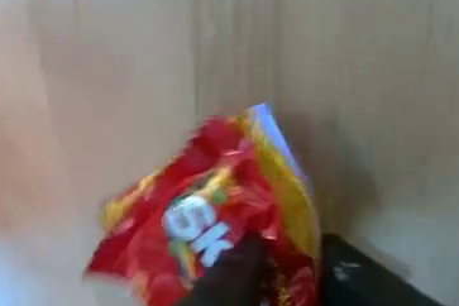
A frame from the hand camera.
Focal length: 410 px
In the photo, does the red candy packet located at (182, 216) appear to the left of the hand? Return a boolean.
True
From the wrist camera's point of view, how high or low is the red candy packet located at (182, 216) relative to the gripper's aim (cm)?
Up 1.4cm
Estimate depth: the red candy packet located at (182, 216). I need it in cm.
9.8cm
